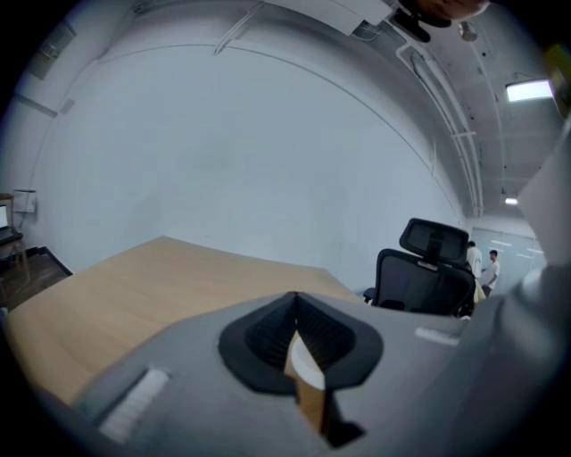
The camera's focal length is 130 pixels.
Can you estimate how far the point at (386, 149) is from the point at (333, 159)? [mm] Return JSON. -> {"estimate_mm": 644}
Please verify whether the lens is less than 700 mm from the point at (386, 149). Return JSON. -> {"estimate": false}
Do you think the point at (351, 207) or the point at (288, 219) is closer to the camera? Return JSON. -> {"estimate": "point at (288, 219)"}
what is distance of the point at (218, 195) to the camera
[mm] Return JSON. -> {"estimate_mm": 630}
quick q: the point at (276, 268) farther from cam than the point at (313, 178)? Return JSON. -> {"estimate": false}
